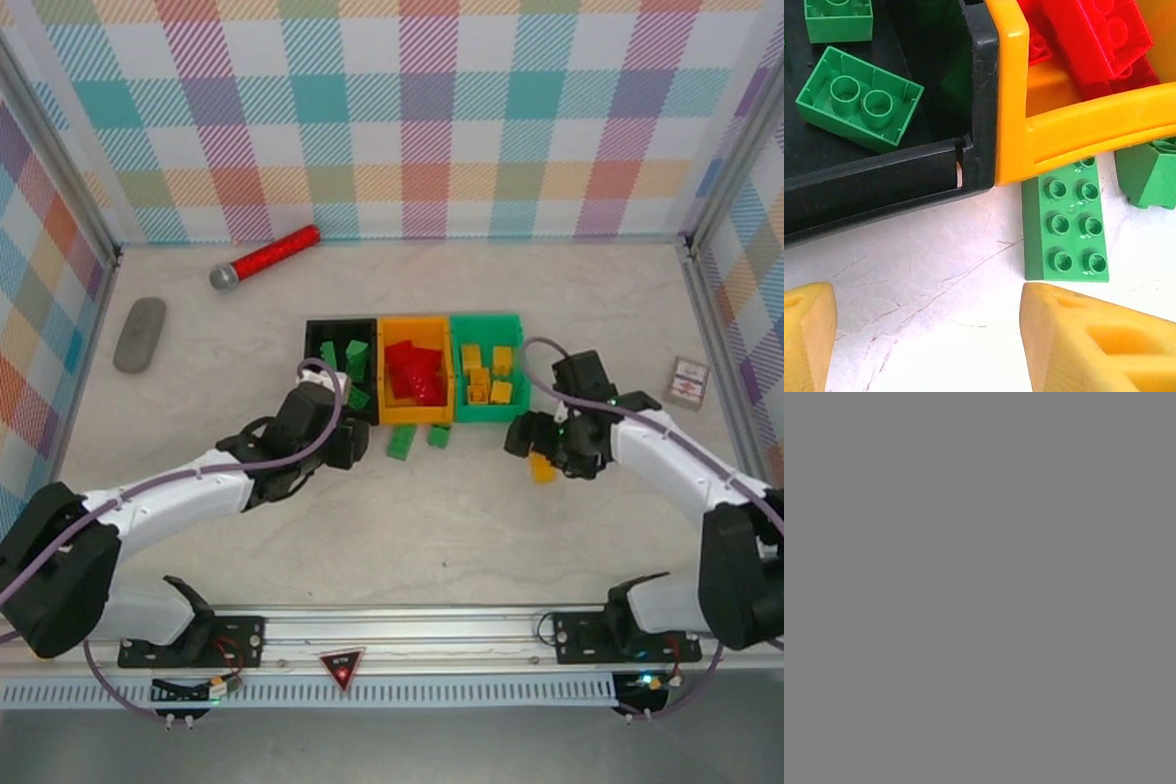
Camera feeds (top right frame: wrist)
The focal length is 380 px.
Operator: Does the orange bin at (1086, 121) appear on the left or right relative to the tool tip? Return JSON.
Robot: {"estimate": "right"}
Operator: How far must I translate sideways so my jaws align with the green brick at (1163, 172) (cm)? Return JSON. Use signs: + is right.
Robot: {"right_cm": 11.4}
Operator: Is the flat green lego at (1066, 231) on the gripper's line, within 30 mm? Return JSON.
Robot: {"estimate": false}
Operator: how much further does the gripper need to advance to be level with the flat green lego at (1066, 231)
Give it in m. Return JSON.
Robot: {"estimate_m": 0.069}
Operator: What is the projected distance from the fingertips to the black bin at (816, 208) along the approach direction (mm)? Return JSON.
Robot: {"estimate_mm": 48}
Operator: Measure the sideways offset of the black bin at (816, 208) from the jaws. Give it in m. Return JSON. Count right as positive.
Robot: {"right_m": -0.040}
